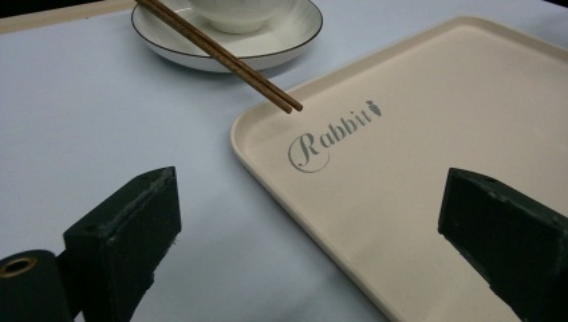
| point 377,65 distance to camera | 29.6 cm |
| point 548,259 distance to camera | 6.0 cm |
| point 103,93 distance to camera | 24.2 cm |
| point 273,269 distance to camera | 15.7 cm |
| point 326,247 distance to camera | 15.9 cm |
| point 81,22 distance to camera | 31.1 cm |
